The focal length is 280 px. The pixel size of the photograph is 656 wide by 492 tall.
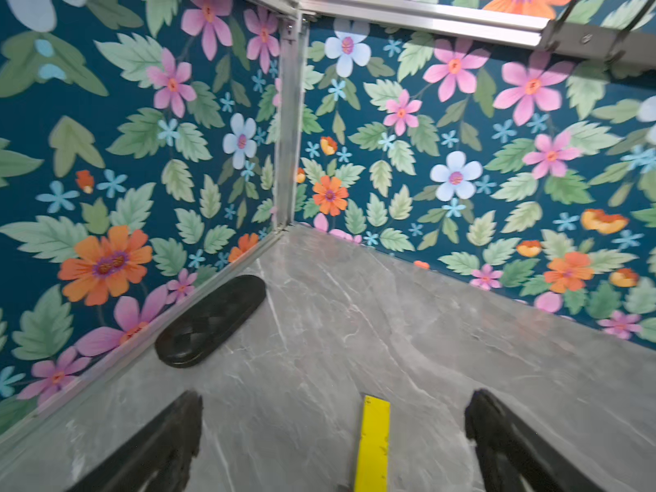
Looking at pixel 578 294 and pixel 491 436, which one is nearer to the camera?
pixel 491 436

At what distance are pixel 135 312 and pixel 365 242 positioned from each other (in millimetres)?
439

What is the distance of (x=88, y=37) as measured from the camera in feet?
0.876

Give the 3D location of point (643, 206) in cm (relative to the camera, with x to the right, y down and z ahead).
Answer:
(49.8, -5.8, 40.9)

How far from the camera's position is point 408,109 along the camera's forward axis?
493 millimetres

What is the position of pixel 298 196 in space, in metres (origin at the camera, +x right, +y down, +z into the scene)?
(-0.070, -0.111, 0.663)

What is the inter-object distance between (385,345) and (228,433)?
219mm

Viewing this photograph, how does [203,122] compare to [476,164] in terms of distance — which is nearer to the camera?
[203,122]

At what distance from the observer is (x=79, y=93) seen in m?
0.273

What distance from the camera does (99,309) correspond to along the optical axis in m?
0.349

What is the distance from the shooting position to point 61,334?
0.318 metres

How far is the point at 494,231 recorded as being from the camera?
51.4cm

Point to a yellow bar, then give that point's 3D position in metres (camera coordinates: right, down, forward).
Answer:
[371,443], at (0.045, 0.186, 0.275)

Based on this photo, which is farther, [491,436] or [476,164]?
[476,164]

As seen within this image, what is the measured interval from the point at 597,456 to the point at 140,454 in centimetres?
46.9

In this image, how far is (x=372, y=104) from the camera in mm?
515

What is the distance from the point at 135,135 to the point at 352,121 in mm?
361

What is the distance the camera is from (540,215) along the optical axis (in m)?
0.472
